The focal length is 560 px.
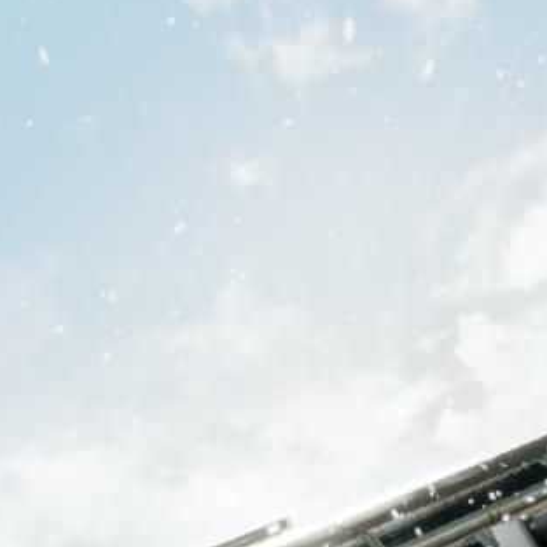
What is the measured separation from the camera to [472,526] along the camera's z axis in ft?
26.4

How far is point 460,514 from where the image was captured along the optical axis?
12.8 meters

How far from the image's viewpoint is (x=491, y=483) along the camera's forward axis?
958cm

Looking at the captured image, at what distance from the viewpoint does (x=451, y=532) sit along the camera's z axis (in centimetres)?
804

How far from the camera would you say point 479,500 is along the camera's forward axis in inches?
506

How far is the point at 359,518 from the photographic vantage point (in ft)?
33.7

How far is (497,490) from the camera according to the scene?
13038 millimetres

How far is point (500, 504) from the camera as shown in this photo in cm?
841
